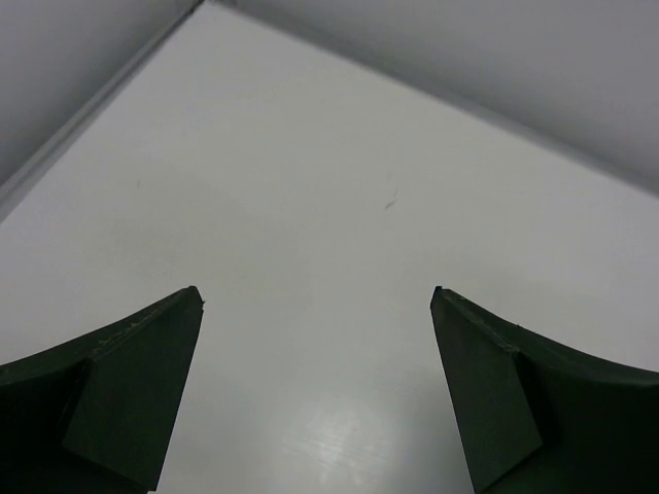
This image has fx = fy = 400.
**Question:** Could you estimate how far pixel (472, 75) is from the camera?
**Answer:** 60.3 centimeters

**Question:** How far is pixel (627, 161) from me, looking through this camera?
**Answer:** 62.8 centimeters

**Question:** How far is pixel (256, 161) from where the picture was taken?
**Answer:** 47.3 centimeters

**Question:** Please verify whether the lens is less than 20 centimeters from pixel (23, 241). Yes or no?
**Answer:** No

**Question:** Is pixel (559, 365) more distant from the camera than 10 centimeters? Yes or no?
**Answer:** No

